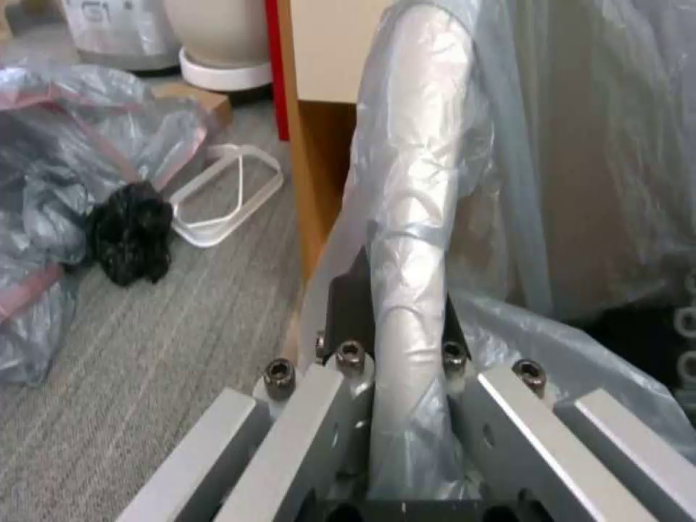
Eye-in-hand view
please estimate depth for pixel (80,397)
(Unit: cm)

~48.4cm

Compute the depth of pixel (209,371) in camera coordinates. (Unit: cm)

~51.1cm

When you look at this picture and think about how far things are from the camera, which would you say is nearer, pixel (92,482) or pixel (209,318)?

pixel (92,482)

Is pixel (179,76) more distant from the camera than 300cm? Write 1 for yes and 0 for no.

0

Calculate the distance from pixel (209,318) to pixel (209,371). (Unit: cm)

~8.1cm

Depth to pixel (290,205), please. (Unit: cm)

~74.8cm

Kindly provide the distance between pixel (179,76) and pixel (290,205). (Unit: cm)

~72.1cm

